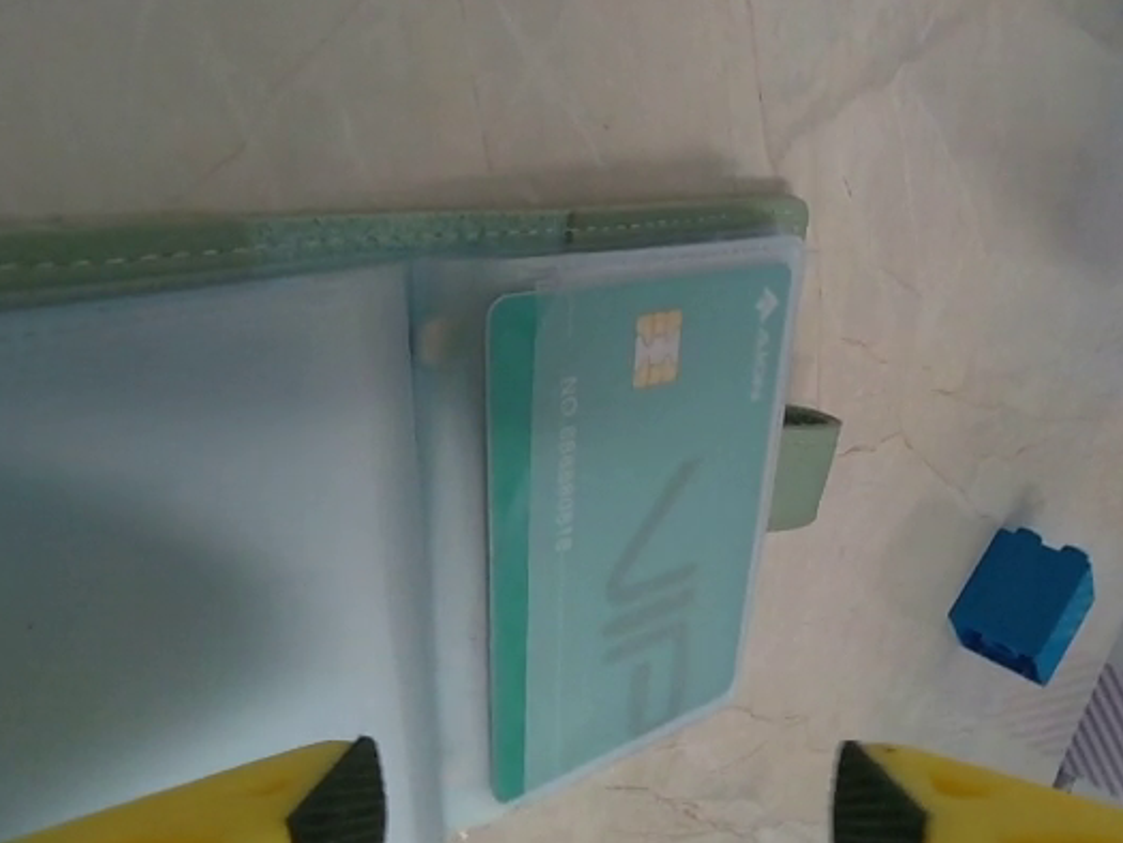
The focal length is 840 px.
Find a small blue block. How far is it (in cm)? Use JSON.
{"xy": [1021, 602], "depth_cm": 28.4}
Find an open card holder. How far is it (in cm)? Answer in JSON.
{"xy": [167, 510], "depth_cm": 8.8}
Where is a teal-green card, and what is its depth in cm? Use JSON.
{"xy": [625, 533], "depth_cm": 13.2}
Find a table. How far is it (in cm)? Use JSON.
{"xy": [360, 82], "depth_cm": 9.5}
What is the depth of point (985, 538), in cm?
29.3
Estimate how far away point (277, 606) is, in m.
0.100
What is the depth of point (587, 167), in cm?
12.0
